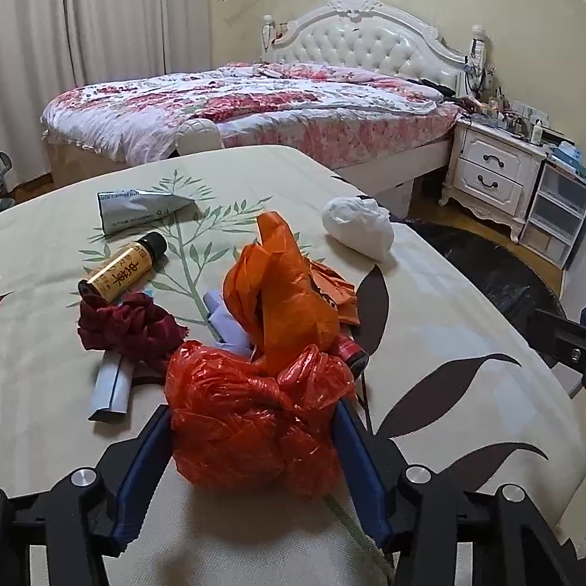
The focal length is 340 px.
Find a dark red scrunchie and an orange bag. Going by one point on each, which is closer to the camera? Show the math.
Dark red scrunchie: at (128, 326), depth ≈ 15.8 cm
Orange bag: at (277, 295), depth ≈ 13.6 cm
Comparison: 13.6 < 15.8
Closer: orange bag
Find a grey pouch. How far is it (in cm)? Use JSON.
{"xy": [136, 208], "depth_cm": 27.2}
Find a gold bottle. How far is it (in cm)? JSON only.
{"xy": [122, 273], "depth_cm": 20.9}
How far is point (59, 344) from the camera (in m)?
0.189
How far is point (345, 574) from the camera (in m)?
0.102
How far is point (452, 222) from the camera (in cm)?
156.6
